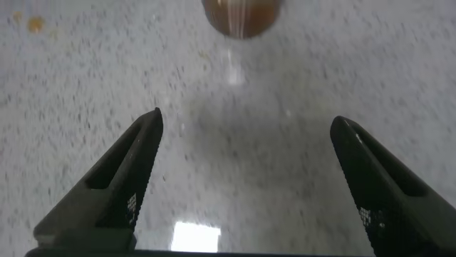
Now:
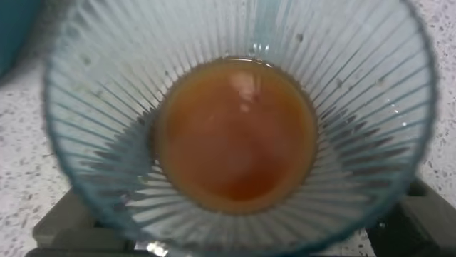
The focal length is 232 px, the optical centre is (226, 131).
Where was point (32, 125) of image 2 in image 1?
out of view
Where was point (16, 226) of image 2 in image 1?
[95, 46]
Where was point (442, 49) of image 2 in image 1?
out of view
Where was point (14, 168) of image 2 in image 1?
[88, 10]
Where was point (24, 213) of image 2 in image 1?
[99, 38]
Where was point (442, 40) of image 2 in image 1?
out of view
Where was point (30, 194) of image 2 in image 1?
[102, 27]
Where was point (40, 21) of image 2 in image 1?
out of view
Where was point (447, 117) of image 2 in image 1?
out of view
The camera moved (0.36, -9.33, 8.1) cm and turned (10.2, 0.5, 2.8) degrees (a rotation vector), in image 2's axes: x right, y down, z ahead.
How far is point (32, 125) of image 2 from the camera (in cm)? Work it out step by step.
In image 1: out of view, so can't triangulate
Estimated depth ~ 16.3 cm
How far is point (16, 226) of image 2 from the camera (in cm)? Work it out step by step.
In image 1: (95, 46)
Lens distortion: small
Corrected for the turn = (95, 46) rotated by (-10.2, -0.5, -2.8) degrees = (95, 96)
Disparity in y = 96 - 226 = -130 px
Pixels from centre = 96 - 131 = -35 px
Depth = (focal length * move down - pixels from centre * move ahead) / disparity = (232 * (-9.33) - (-35) * 8.1) / (-130) = (-2164.56 - (-283.5)) / (-130) = -1881.06 / (-130) = 14.5 cm
